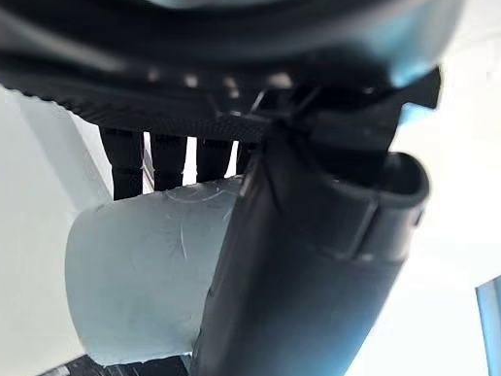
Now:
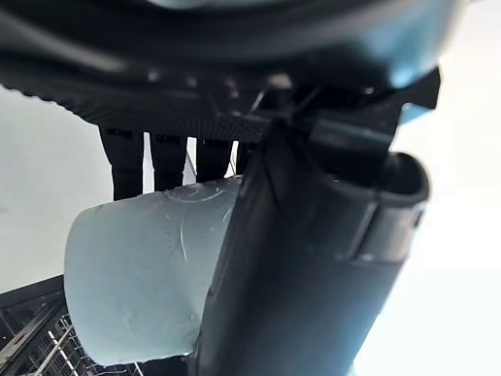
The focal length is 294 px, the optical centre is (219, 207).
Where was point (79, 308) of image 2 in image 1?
moved
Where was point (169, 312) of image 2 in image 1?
moved
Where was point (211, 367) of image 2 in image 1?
on the gripper
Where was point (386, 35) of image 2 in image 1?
on the gripper
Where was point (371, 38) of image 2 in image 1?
on the gripper
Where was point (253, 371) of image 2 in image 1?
on the gripper
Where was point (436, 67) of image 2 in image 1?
on the gripper
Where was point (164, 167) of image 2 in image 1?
on the gripper
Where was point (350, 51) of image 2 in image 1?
on the gripper
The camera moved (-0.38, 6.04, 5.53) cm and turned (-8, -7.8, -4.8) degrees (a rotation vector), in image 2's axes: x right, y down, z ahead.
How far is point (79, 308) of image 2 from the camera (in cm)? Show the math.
In image 1: it moved, so can't triangulate
Depth ≈ 9.8 cm
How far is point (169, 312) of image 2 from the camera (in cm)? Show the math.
In image 1: it moved, so can't triangulate
Depth ≈ 9.5 cm
